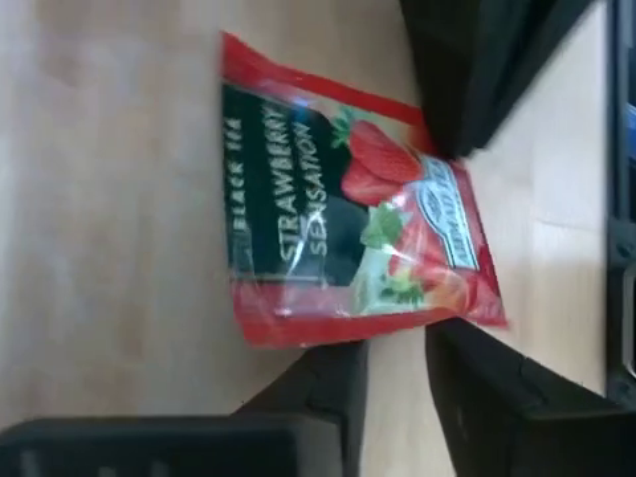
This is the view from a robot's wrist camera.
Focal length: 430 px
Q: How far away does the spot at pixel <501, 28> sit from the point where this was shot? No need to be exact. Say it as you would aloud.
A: nine centimetres
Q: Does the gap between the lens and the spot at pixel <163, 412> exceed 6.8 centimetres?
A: yes
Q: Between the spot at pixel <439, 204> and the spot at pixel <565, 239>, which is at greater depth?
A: the spot at pixel <565, 239>
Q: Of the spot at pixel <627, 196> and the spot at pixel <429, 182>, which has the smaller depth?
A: the spot at pixel <429, 182>
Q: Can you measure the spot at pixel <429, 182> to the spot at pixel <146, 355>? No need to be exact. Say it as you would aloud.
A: seven centimetres
